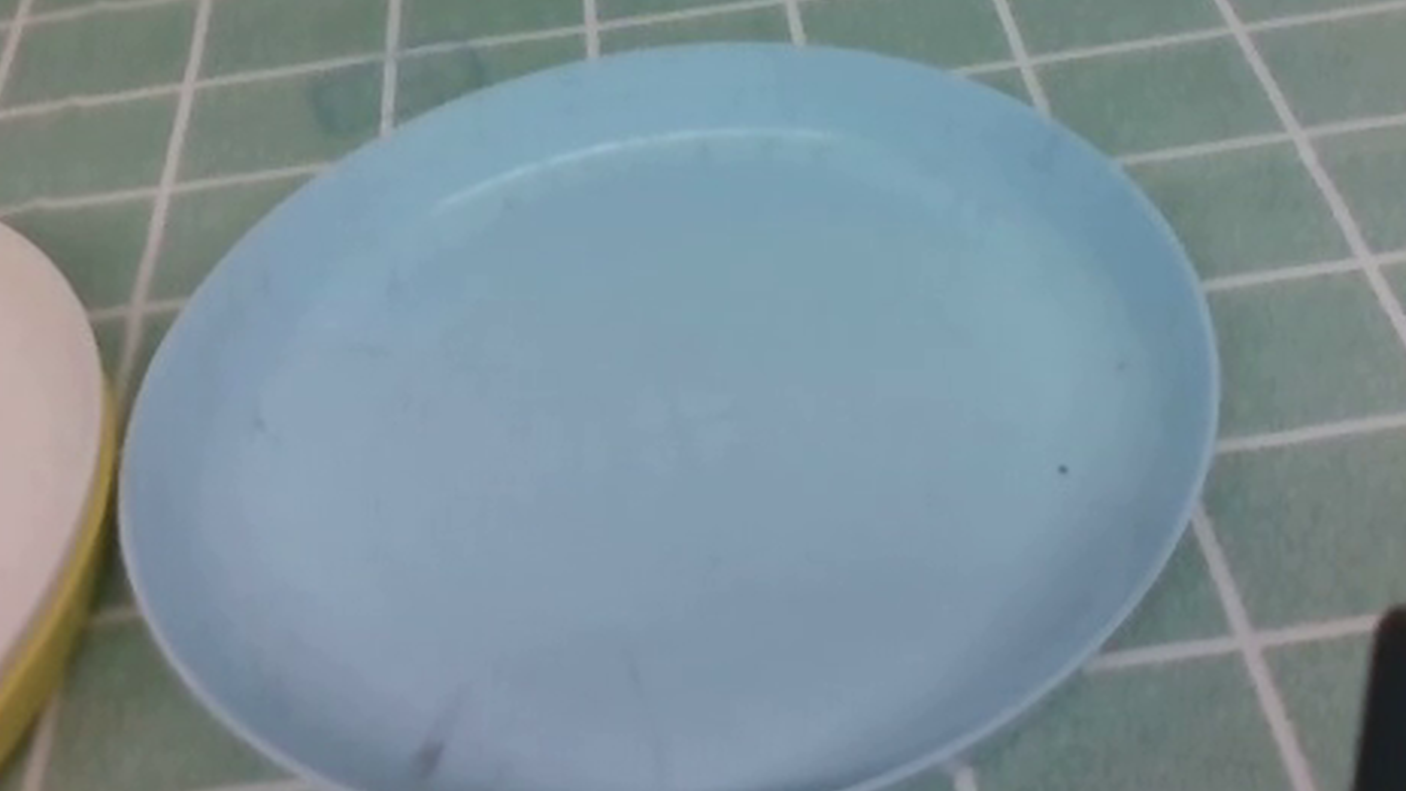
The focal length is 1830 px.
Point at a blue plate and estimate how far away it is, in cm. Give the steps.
Pixel: (674, 434)
Edges: (124, 538), (1216, 348)
Apparent size = √((1216 - 124)² + (538 - 348)²) = 1108 px
Actual size ≈ 19.0 cm
Distance from the camera = focal length × actual size / apparent size = 1830 × 19.0 / 1108 = 31.4 cm
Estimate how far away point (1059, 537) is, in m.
0.31
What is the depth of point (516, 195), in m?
0.38
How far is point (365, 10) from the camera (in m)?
0.44
